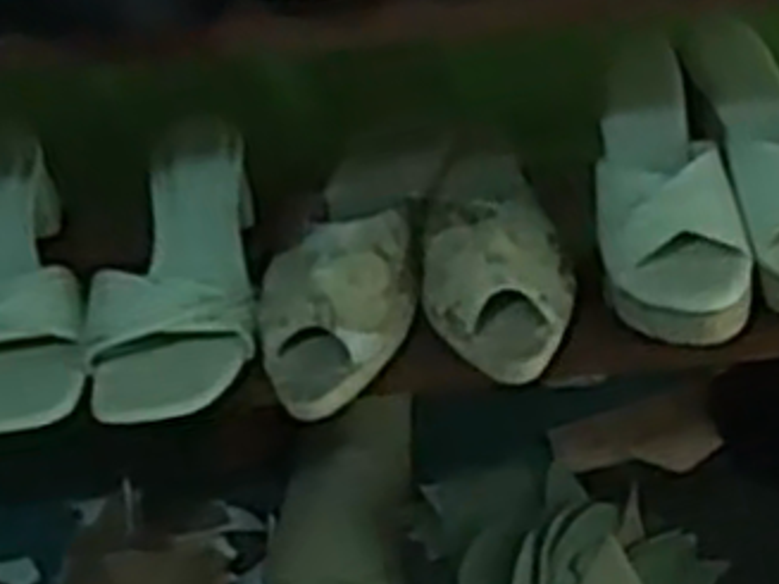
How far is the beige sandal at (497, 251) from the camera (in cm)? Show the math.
Opposite edges: (501, 147), (500, 386)
Actual size ≈ 14.7 cm
Size in the image = √((501 - 500)² + (386 - 147)²) = 239 px
Focal length ≈ 1580 px
Depth = focal length × actual size / size in the image = 1580 × 14.7 / 239 = 97.2 cm
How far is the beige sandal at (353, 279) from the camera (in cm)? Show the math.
Opposite edges: (369, 147), (312, 424)
Actual size ≈ 17.3 cm
Size in the image = √((369 - 312)² + (424 - 147)²) = 283 px
Depth = focal length × actual size / size in the image = 1580 × 17.3 / 283 = 96.6 cm
